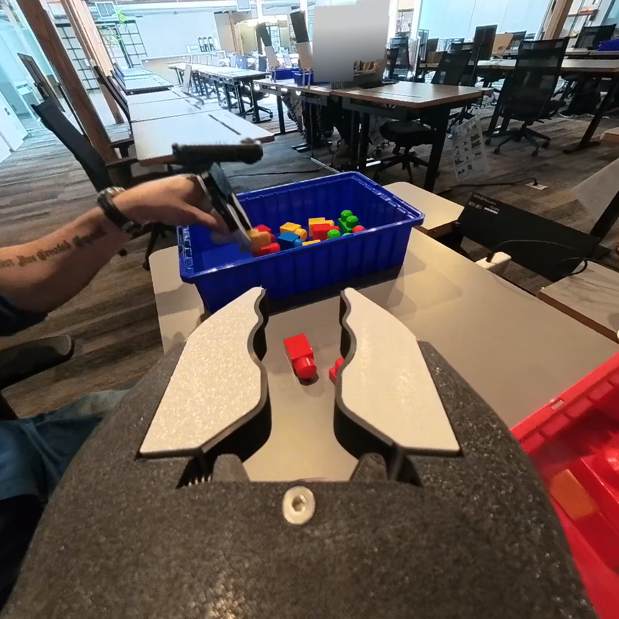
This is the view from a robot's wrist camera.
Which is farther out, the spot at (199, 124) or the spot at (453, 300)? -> The spot at (199, 124)
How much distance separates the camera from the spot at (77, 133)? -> 173.6cm
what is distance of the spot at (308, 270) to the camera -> 48.4cm
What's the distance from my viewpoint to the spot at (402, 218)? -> 52.6cm
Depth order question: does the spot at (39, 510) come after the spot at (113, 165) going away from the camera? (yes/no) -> No
